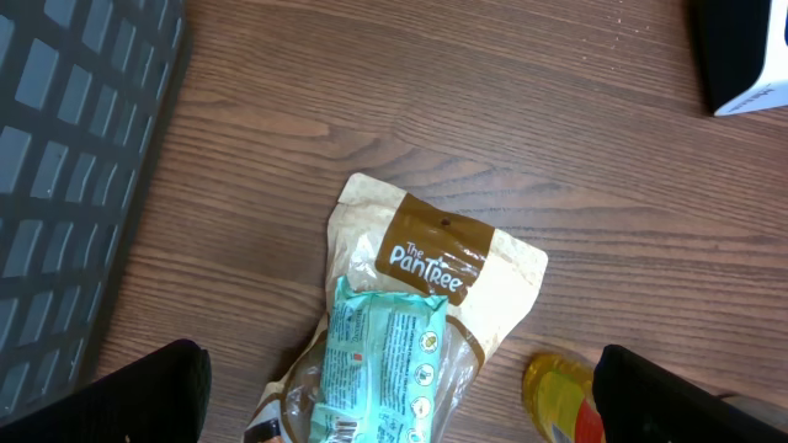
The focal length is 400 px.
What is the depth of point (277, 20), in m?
0.31
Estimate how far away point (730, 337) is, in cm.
31.7
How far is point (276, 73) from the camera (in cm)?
30.9
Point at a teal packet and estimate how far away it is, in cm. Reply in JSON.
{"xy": [378, 379], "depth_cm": 24.3}
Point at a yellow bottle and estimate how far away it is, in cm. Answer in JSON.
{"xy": [559, 379], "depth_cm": 26.8}
